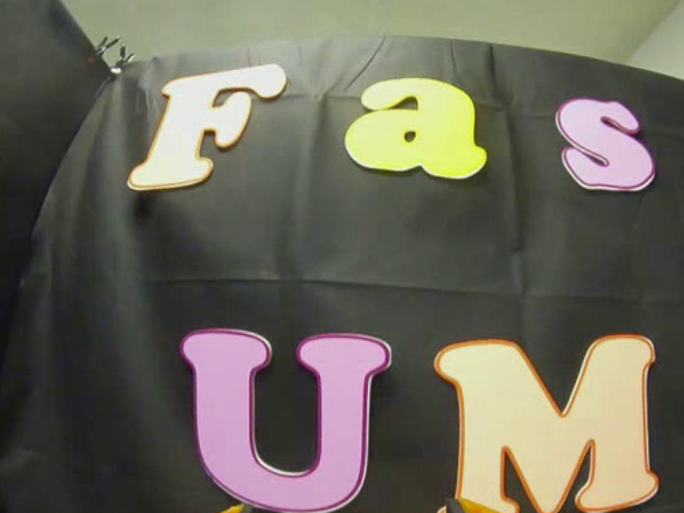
what depth is the point at 638,55 at
A rough figure will do. Answer in a sentence.
The camera is separated from the point at 638,55 by 182 centimetres.
Would you say the point at 185,142 or the point at 240,393 is farther from the camera? Answer in a sentence.
Of the point at 185,142 and the point at 240,393, the one sitting further away is the point at 185,142.
Find the distance between the point at 145,292 and the camera. A rough figure will do. Answer in a sentence.
Seen from the camera, the point at 145,292 lies at a depth of 62 centimetres.
How far do you reckon the point at 240,393 is from the point at 539,77? A rough figure will do. Answer in a sentence.
The segment joining the point at 240,393 and the point at 539,77 has a length of 82 centimetres.
In this picture, how far from the camera is the point at 450,323? A rough figure will do. Answer in a sentence.
The estimated depth of the point at 450,323 from the camera is 56 centimetres.
